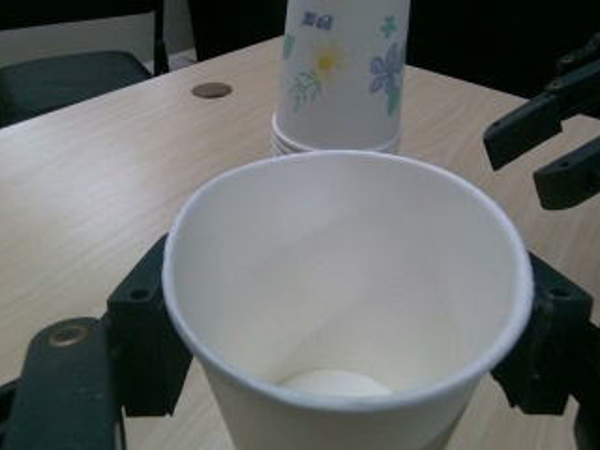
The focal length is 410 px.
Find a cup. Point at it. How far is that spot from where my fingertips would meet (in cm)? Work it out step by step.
Where the fingertips would meet: pixel (325, 252), depth ≈ 11.4 cm
Cup: pixel (342, 272), depth ≈ 10.8 cm
Forward = object depth - fingertip depth = 10.8 - 11.4 = -0.6 cm
Right of the fingertips ≈ 0.4 cm
Down from the fingertips ≈ 0.5 cm
Straight-line distance = √(forward² + right² + down²) = √((-0.6)² + 0.4² + 0.5²) = 0.9 cm
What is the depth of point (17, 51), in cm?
134.7
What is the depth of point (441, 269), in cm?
9.0
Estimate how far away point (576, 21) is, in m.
0.829
